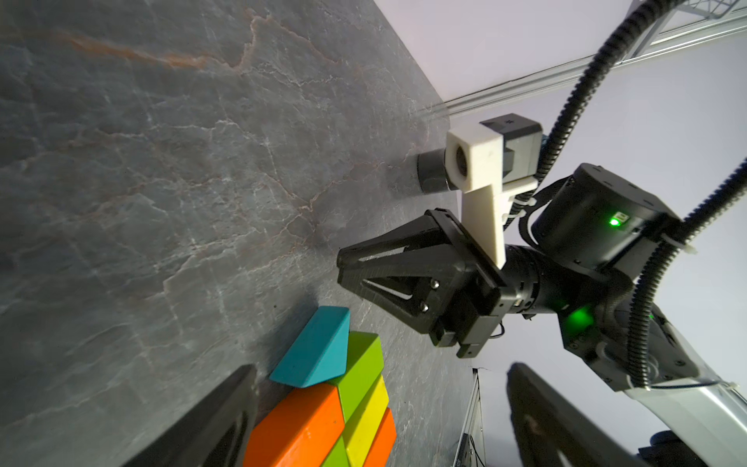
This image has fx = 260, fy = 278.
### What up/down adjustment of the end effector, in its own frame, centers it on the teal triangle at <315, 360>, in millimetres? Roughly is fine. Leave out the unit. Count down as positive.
52

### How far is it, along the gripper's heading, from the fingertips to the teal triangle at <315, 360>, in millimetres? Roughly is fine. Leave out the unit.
48

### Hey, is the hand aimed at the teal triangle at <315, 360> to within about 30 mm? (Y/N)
N.

